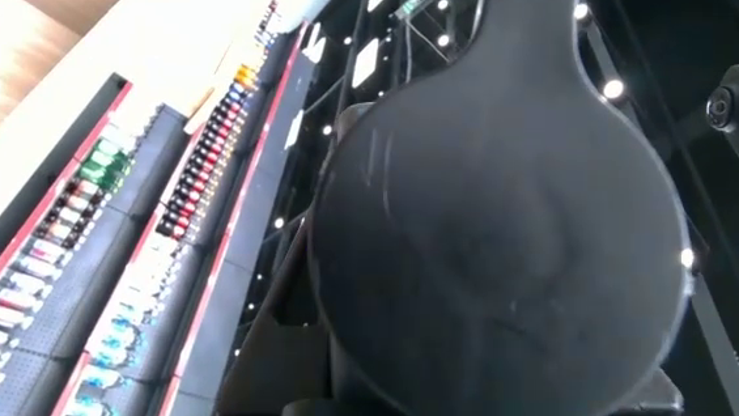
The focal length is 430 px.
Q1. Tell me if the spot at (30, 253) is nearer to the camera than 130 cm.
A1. no

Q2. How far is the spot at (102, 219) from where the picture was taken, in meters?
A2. 2.556 m

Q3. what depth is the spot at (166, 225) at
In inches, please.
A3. 105.1 in

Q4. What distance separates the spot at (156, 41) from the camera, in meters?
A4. 0.772 m

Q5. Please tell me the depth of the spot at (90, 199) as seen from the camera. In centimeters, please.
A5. 248.1 cm

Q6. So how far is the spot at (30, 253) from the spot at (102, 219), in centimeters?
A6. 39.6 cm

